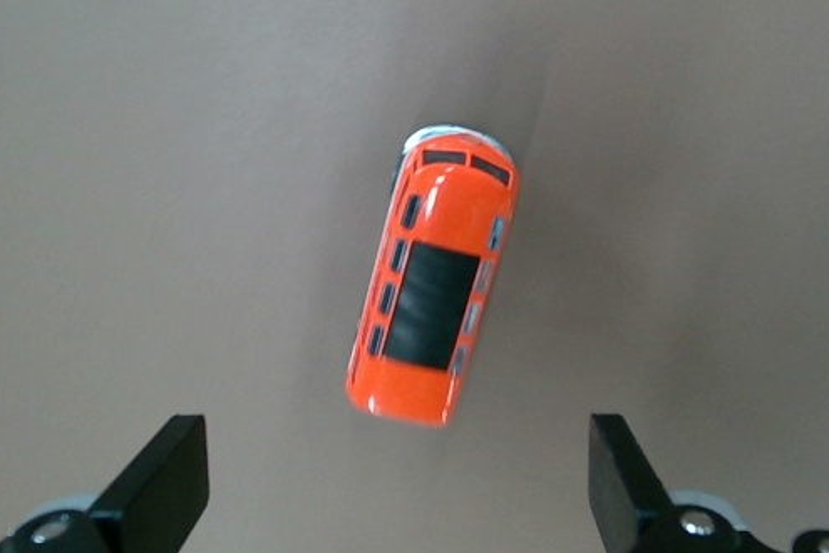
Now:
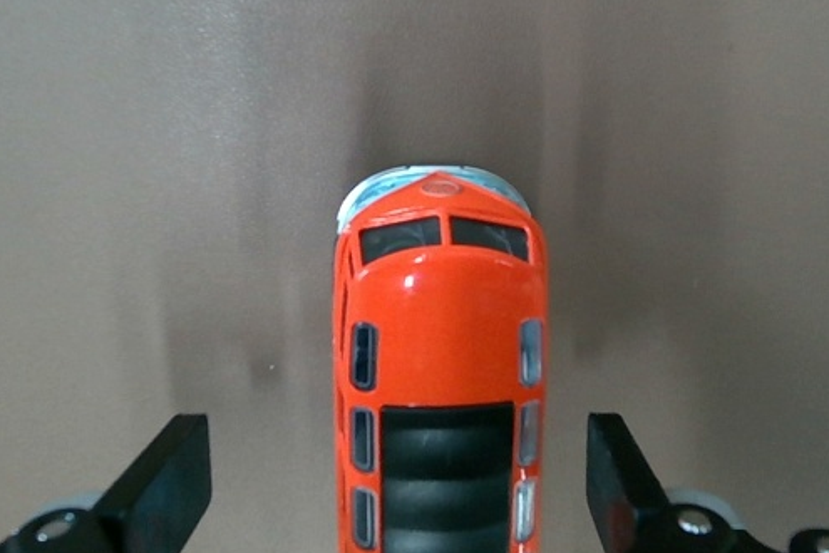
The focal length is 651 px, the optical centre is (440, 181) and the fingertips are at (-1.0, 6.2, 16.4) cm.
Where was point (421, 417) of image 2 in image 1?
[433, 249]
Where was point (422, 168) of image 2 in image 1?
[461, 129]
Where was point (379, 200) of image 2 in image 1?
[435, 138]
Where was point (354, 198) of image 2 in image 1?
[419, 135]
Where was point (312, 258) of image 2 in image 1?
[380, 167]
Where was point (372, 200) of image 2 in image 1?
[431, 137]
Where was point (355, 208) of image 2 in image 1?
[420, 139]
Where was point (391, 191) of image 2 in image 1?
[442, 135]
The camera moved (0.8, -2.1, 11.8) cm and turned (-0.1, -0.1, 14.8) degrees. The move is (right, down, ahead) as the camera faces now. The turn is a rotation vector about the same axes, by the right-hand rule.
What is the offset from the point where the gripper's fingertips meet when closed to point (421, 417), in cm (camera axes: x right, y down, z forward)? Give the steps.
In image 1: (433, 249)
Lens distortion: small
Without the rotation = (433, 249) rotated by (0.1, 0.1, -14.8) degrees = (452, 247)
Parallax in y = 247 - 417 = -170 px
Pixels from centre = 247 - 181 = 66 px
Depth = (focal length * move down - pixels from centre * move ahead) / parallax = (651 * (-2.1) - 66 * 11.8) / (-170) = (-1367.1 - 778.8) / (-170) = -2145.9 / (-170) = 12.6 cm
Right of the camera = (x - centre x) * depth / focal length = (421 - 440) * 12.6 / 651 = -0.4 cm
Down from the camera = (y - centre y) * depth / focal length = (417 - 181) * 12.6 / 651 = 4.6 cm
From the fingertips = (right, down, depth) - fingertips = (-0.4, 4.6, 12.6) - (-1.0, 6.2, 16.4) = (0.6, -1.6, -3.8) cm
Between the fingers? no
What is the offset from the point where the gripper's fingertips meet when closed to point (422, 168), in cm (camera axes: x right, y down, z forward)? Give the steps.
In image 1: (461, 129)
Lens distortion: small
Without the rotation = (461, 129) rotated by (0.1, 0.1, -14.8) degrees = (448, 124)
Parallax in y = 124 - 168 = -44 px
Pixels from centre = 124 - 181 = -57 px
Depth = (focal length * move down - pixels from centre * move ahead) / parallax = (651 * (-2.1) - (-57) * 11.8) / (-44) = (-1367.1 - (-672.6)) / (-44) = -694.5 / (-44) = 15.8 cm
Right of the camera = (x - centre x) * depth / focal length = (422 - 440) * 15.8 / 651 = -0.4 cm
Down from the camera = (y - centre y) * depth / focal length = (168 - 181) * 15.8 / 651 = -0.3 cm
From the fingertips = (right, down, depth) - fingertips = (-0.4, -0.3, 15.8) - (-1.0, 6.2, 16.4) = (0.6, -6.5, -0.6) cm
Between the fingers? no
